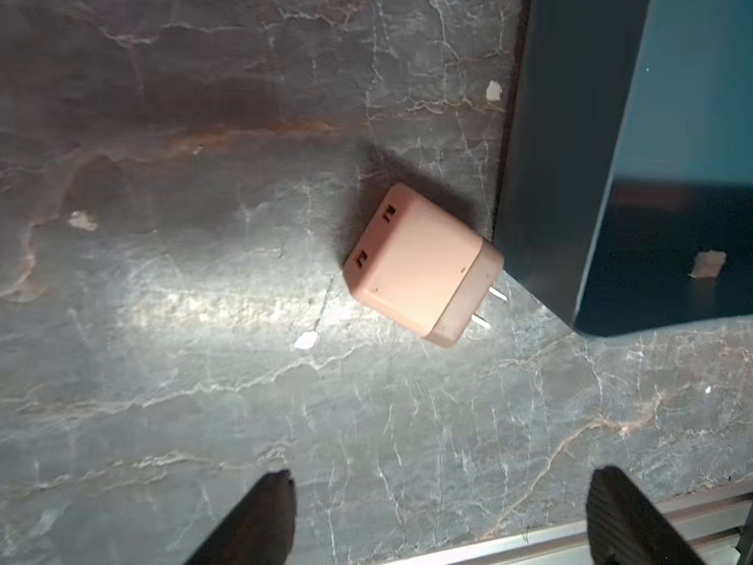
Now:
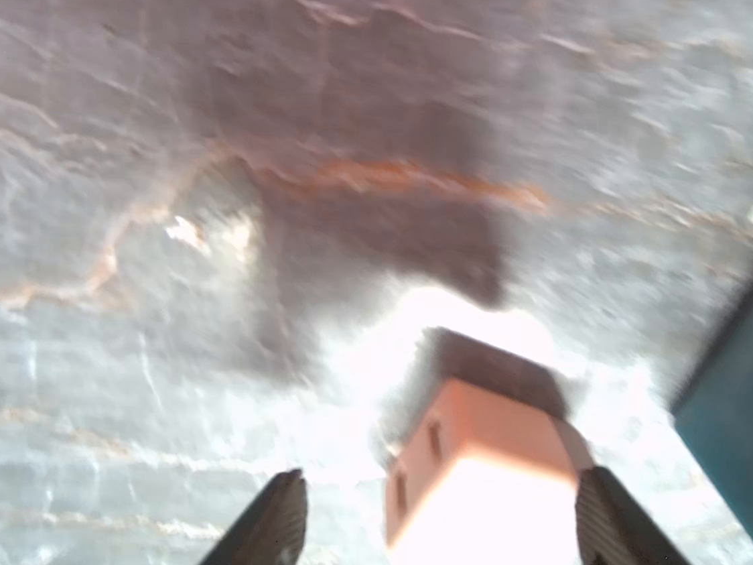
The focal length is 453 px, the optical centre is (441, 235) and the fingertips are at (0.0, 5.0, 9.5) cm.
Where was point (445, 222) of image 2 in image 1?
[267, 160]
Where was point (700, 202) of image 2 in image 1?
[442, 95]
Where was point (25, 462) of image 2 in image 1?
[8, 442]
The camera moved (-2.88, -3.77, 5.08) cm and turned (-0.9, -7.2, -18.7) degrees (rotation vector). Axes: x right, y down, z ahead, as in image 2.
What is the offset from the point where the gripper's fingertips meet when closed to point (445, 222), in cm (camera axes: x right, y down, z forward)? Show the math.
In image 1: (267, 160)
Lens distortion: small
Corrected for the turn = (267, 160) rotated by (0.9, 7.2, 18.7) degrees = (361, 114)
Shift in y = 114 - 222 = -108 px
Pixels from centre = 114 - 235 = -121 px
Depth = (focal length * move down - pixels from centre * move ahead) / shift = (453 * (-3.77) - (-121) * 5.08) / (-108) = (-1707.81 - (-614.68)) / (-108) = -1093.13 / (-108) = 10.1 cm
Right of the camera = (x - centre x) * depth / focal length = (445 - 441) * 10.1 / 453 = 0.1 cm
Down from the camera = (y - centre y) * depth / focal length = (222 - 235) * 10.1 / 453 = -0.3 cm
Offset = (right, down, depth) - fingertips = (0.1, -0.3, 10.1) - (0.0, 5.0, 9.5) = (0.1, -5.3, 0.6) cm
Would closing now pinch that exact spot? no
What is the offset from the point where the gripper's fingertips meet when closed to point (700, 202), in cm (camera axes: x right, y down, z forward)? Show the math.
In image 1: (442, 95)
Lens distortion: small
Corrected for the turn = (442, 95) rotated by (0.9, 7.2, 18.7) degrees = (545, 102)
Shift in x = 545 - 700 = -155 px
Pixels from centre = 545 - 441 = 104 px
Depth = (focal length * move right - pixels from centre * move ahead) / shift = (453 * (-2.88) - 104 * 5.08) / (-155) = (-1304.64 - 528.32) / (-155) = -1832.96 / (-155) = 11.8 cm
Right of the camera = (x - centre x) * depth / focal length = (700 - 441) * 11.8 / 453 = 6.7 cm
Down from the camera = (y - centre y) * depth / focal length = (202 - 235) * 11.8 / 453 = -0.9 cm
Offset = (right, down, depth) - fingertips = (6.7, -0.9, 11.8) - (0.0, 5.0, 9.5) = (6.7, -5.9, 2.3) cm
Would closing now pinch that exact spot? no
